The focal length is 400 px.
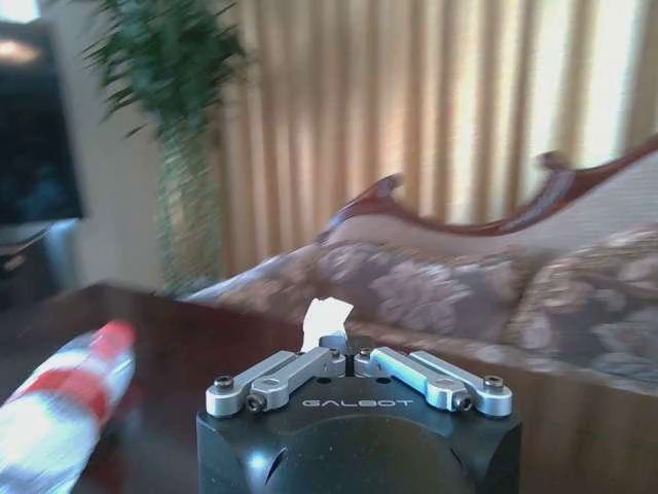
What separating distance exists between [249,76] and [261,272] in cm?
151.8

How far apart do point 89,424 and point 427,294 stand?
3.857 feet

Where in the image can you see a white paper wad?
(326,313)

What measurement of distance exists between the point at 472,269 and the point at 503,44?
112.3 cm

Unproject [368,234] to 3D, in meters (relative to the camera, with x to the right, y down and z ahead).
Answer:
(0.170, -0.059, 1.574)

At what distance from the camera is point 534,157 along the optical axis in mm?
1813

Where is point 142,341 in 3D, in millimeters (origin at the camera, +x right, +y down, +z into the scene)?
(-208, 105, 456)

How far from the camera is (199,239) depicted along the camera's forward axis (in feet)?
6.693

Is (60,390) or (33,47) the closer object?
(60,390)

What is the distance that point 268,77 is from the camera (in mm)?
2368

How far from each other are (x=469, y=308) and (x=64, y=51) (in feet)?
8.003

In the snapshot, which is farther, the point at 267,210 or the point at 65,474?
the point at 267,210

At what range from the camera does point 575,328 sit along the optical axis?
109.1 centimetres

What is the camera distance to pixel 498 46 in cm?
178.7

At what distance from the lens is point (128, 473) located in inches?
10.50

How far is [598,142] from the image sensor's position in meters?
1.657

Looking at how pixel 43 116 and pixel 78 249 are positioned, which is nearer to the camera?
pixel 43 116

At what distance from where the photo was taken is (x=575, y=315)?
109.4 cm
